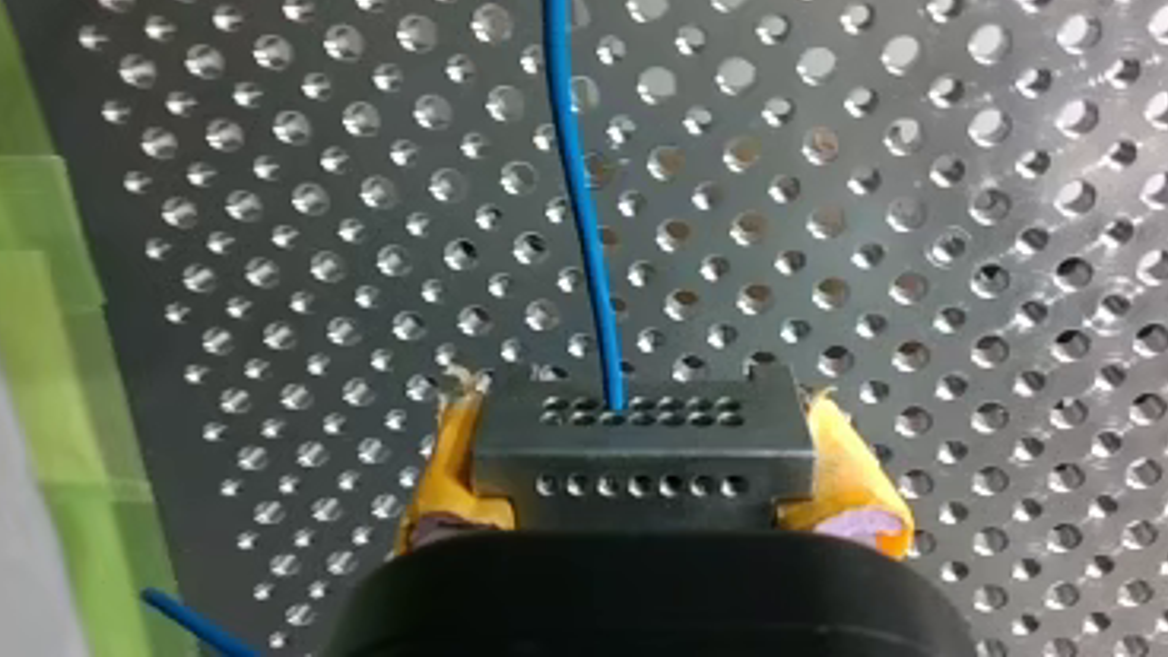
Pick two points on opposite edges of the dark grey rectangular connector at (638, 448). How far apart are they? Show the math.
Physical size ≈ 4.0 cm
Endpoints: (474, 450), (810, 446)
Size in the image = √((810 - 474)² + (450 - 446)²) = 336 px
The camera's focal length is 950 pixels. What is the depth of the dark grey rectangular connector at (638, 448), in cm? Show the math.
Depth = focal length × physical size / size in the image = 950 × 4.0 / 336 = 11.3 cm
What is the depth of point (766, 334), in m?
0.263
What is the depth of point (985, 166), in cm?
23.9
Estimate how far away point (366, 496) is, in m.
0.300
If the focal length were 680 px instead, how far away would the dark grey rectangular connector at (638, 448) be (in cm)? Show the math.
Depth = focal length × physical size / size in the image = 680 × 4.0 / 336 = 8.1 cm
